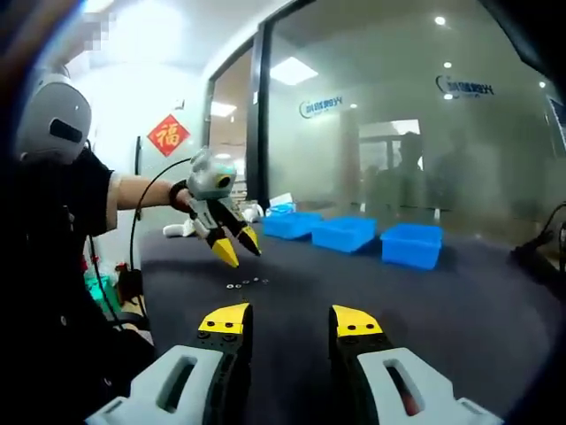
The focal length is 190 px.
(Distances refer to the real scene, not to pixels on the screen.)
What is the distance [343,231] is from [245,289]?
23.4 centimetres

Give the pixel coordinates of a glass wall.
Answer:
[399, 133]

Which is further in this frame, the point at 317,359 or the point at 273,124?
the point at 273,124

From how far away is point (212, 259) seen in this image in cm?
36.0

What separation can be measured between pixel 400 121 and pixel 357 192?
32.7 cm

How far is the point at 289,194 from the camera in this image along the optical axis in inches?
34.30

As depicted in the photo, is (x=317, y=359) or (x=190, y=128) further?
(x=190, y=128)

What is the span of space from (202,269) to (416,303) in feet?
1.131

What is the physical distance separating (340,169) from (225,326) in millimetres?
743

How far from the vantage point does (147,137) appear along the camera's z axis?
4.146ft

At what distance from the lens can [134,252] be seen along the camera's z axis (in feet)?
4.227

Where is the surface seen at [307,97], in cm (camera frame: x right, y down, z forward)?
(7.6, -59.2, 78.3)

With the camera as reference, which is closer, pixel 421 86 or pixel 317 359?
pixel 317 359

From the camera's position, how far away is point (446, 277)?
0.725 ft

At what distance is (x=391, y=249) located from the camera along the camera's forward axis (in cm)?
30.9

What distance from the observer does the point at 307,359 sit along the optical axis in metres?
0.124

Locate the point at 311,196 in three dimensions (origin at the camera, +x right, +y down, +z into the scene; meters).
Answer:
(0.092, -0.102, 0.859)

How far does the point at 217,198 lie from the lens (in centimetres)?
31.0
